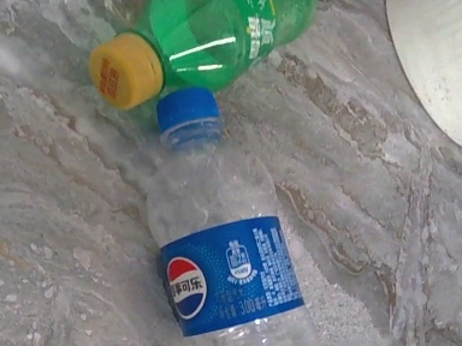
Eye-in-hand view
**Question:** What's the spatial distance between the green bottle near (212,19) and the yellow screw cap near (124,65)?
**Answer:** 5.0 centimetres

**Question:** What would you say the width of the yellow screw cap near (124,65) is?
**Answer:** 3.1 centimetres

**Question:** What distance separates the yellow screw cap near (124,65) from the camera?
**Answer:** 19.7 centimetres

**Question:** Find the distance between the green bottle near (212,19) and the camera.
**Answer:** 21.7 centimetres

